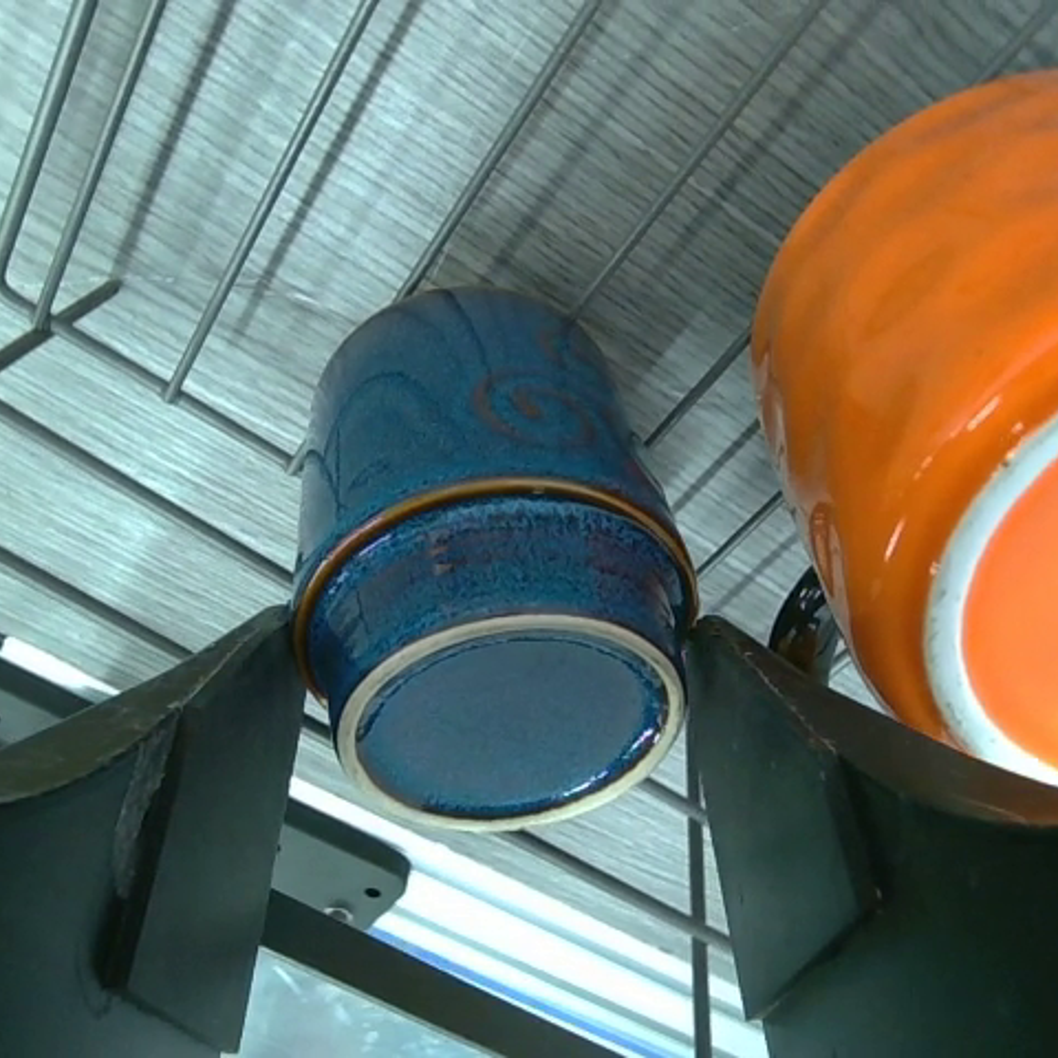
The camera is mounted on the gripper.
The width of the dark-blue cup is 2.4 inches.
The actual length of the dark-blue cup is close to 3.9 inches.
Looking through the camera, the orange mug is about 3.6 inches away.
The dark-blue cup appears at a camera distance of 4.7 inches.
